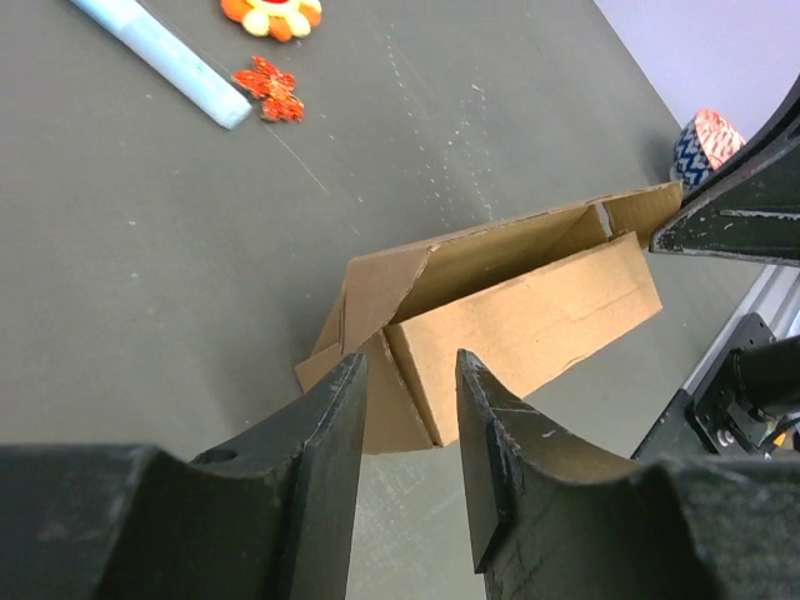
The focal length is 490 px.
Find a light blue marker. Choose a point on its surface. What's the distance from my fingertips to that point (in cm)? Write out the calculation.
Where the fingertips would meet: pixel (409, 363), depth ≈ 14.9 cm
Light blue marker: pixel (134, 34), depth ≈ 26.1 cm
Forward = object depth - fingertip depth = 26.1 - 14.9 = 11.2 cm
Right of the fingertips ≈ -14.8 cm
Down from the fingertips ≈ -16.3 cm
Straight-line distance = √(forward² + right² + down²) = √(11.2² + (-14.8)² + (-16.3)²) = 24.7 cm
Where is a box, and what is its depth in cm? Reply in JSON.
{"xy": [531, 293], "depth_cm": 22.1}
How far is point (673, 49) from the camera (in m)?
0.632
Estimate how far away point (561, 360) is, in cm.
22.0
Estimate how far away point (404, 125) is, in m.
0.360
